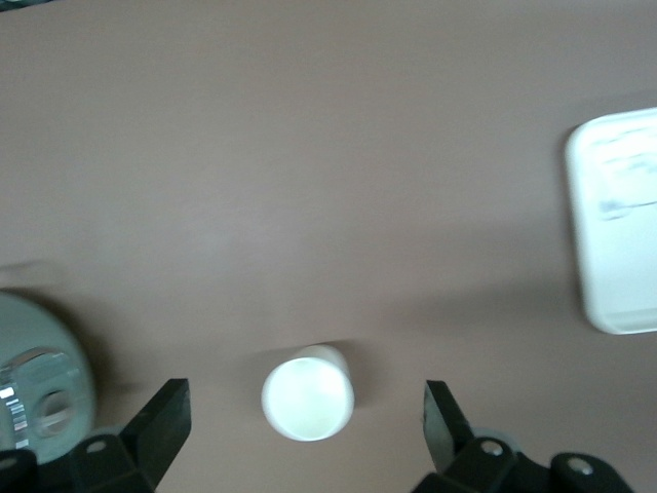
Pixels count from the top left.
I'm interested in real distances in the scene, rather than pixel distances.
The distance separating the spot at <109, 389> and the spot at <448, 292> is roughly 40.8 centimeters.
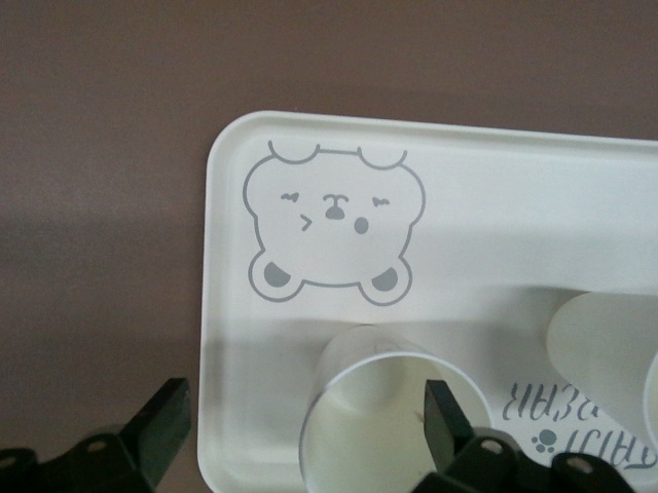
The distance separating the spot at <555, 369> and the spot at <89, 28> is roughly 33.2 centimeters.
